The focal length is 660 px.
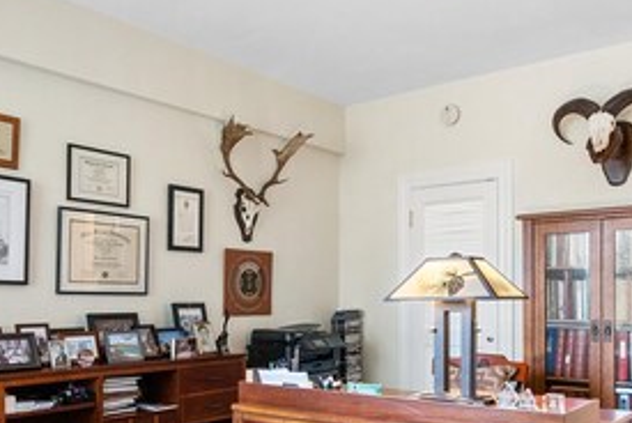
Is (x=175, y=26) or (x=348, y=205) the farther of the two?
(x=348, y=205)

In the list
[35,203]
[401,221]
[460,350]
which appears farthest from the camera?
[401,221]

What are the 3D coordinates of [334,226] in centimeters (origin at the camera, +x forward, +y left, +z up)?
(547, -16, -14)

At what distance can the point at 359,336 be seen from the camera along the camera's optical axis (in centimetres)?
519

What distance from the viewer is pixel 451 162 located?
4889 millimetres

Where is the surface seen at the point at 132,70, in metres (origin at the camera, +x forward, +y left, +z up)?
(4.06, 1.06, 0.80)

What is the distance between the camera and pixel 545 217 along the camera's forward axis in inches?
156

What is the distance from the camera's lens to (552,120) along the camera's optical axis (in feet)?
14.3

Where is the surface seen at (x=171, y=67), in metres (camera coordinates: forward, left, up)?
(4.28, 0.88, 0.86)

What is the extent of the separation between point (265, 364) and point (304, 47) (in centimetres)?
209

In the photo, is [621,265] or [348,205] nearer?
[621,265]

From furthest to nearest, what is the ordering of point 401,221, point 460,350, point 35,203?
point 401,221 > point 35,203 > point 460,350

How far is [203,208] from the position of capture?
14.8 ft

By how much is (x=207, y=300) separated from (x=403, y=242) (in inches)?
61.7

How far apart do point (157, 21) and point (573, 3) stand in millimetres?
2321

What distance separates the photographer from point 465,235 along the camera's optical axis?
4774 millimetres

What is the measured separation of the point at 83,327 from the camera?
12.4 feet

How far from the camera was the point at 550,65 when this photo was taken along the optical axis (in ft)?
14.6

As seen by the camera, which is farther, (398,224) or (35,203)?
(398,224)

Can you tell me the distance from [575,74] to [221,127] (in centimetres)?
237

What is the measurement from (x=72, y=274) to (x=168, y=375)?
0.78m

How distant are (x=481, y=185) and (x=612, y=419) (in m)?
2.63

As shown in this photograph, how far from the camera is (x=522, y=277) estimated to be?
4.10m
